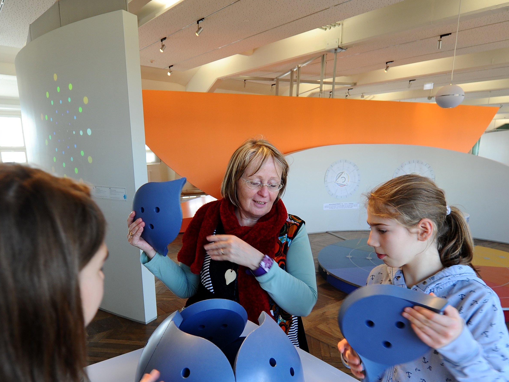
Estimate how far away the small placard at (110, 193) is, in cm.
366.4
